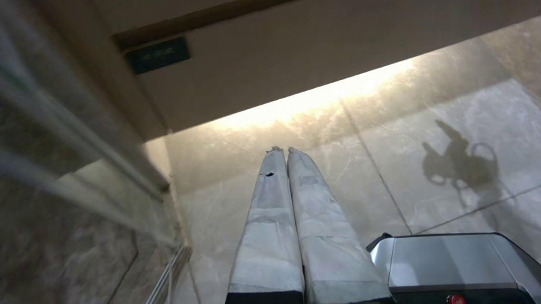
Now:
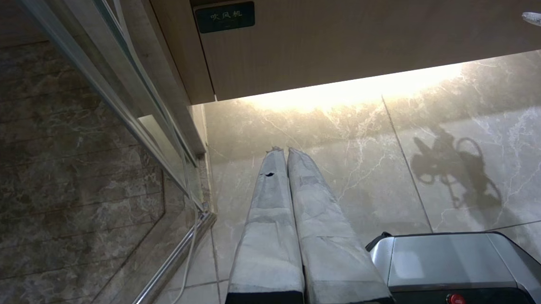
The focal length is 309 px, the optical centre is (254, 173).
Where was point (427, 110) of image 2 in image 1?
[385, 106]
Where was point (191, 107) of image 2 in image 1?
[144, 144]
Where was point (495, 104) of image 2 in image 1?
[448, 90]
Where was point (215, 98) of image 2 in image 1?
[169, 130]
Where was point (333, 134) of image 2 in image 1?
[297, 144]
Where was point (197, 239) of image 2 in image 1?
[174, 276]
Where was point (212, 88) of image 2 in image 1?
[162, 123]
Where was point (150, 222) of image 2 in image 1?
[123, 267]
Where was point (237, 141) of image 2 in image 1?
[202, 166]
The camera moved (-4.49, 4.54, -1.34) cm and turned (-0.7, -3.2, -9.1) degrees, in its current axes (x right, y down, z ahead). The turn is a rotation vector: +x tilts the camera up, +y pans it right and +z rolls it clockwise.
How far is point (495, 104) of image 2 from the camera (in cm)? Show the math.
Same point in image 1: (448, 90)
Lens distortion: too large to triangulate
Depth ≈ 92.9 cm
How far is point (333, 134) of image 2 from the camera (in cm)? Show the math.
Same point in image 1: (297, 144)
Lens distortion: small
Without the rotation = (297, 144) rotated by (0.7, 3.2, 9.1) degrees = (319, 149)
Parallax in y = 149 - 134 = 15 px
Pixels from centre = 149 - 173 = -24 px
Depth = (focal length * move down - pixels from centre * move ahead) / parallax = (309 * 4.54 - (-24) * (-1.34)) / 15 = (1402.86 - 32.16) / 15 = 1370.7 / 15 = 91.4 cm
